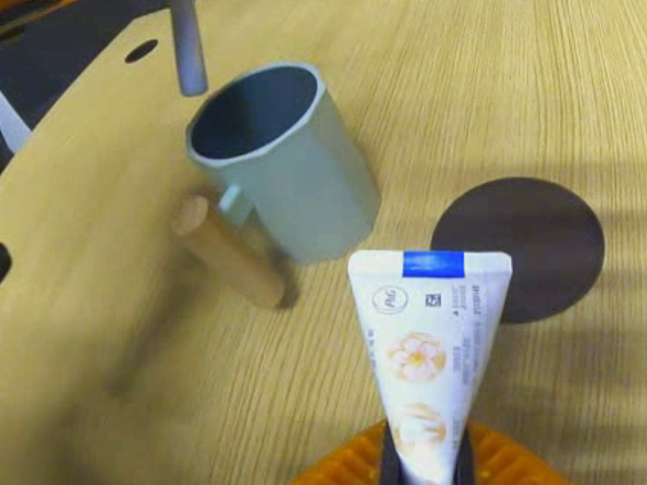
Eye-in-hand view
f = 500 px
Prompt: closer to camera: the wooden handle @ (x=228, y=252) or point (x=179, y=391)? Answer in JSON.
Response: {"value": "wooden handle @ (x=228, y=252)"}

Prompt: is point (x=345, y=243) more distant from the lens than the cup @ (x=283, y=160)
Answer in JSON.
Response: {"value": true}

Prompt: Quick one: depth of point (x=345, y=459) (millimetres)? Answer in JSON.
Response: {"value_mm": 122}

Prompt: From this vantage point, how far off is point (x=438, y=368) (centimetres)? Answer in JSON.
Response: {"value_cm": 11.7}

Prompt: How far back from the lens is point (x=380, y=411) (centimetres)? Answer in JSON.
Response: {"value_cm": 22.1}

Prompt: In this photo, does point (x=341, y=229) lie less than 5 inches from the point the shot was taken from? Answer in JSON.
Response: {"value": false}

